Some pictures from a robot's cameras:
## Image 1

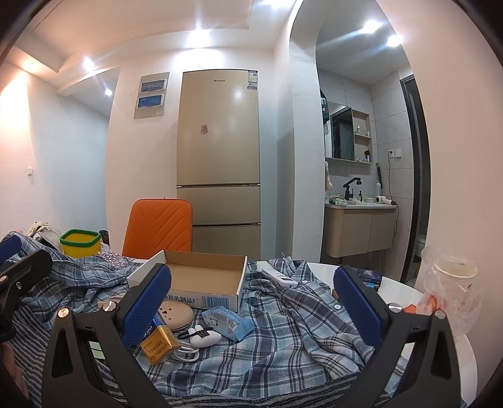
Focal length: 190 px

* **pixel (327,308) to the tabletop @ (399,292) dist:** 0.23 m
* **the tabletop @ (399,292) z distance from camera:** 0.32 m
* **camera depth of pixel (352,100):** 1.73 m
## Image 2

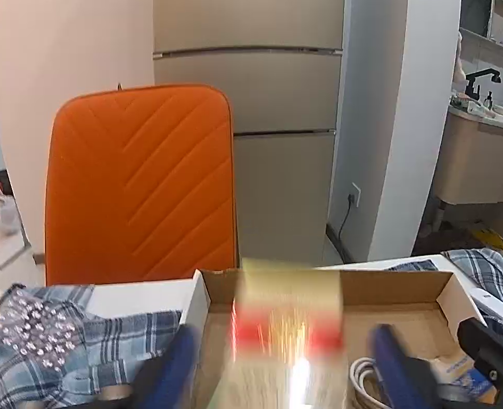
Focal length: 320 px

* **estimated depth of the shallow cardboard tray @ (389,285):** 0.27 m
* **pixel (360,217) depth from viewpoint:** 1.36 m
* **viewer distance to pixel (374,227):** 1.24 m
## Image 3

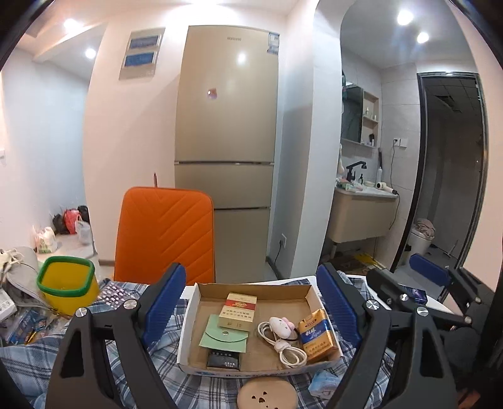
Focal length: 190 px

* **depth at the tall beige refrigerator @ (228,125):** 0.89 m
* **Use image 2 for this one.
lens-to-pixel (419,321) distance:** 0.25 m
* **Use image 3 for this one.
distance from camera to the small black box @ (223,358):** 0.22 m
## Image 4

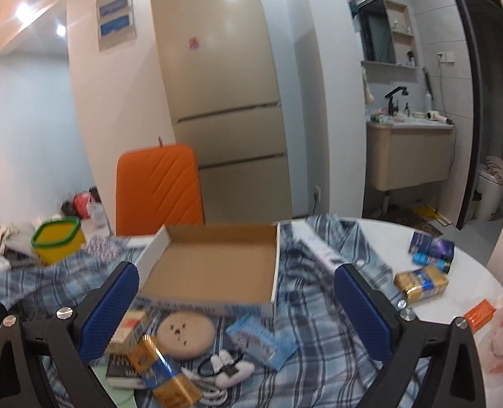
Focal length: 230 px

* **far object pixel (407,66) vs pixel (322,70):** pixel (407,66)
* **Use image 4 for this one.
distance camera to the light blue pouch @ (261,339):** 0.23 m
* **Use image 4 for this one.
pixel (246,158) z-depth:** 1.10 m
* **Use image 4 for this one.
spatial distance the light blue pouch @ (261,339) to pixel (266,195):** 0.99 m
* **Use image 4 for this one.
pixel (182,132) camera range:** 1.03 m
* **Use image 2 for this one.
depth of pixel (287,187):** 1.01 m
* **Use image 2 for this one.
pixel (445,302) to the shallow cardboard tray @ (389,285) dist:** 0.06 m
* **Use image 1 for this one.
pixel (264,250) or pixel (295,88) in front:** pixel (295,88)
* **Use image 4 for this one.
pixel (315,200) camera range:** 1.62 m
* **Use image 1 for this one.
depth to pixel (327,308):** 0.27 m
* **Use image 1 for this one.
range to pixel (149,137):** 1.53 m
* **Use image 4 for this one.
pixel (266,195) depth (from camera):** 1.20 m
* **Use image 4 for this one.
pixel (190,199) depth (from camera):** 0.65 m
